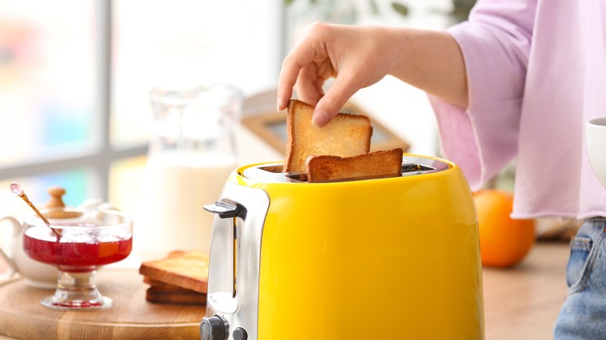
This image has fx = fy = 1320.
Q: depth of the toasted bread slice in toaster seen at x=354, y=166
(in m) Answer in JSON.
A: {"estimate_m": 1.09}
Q: Can you tell how far the surface at x=322, y=59 is from the camera? (in m) Answer in JSON.
A: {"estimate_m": 1.22}
Q: Distance of the spoon from camera < 0.5 m? Answer in JSON.
A: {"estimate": false}
Q: Of the two, the surface at x=552, y=199 and the orange fruit, which one is farther back? Answer in JSON.
A: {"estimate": "orange fruit"}
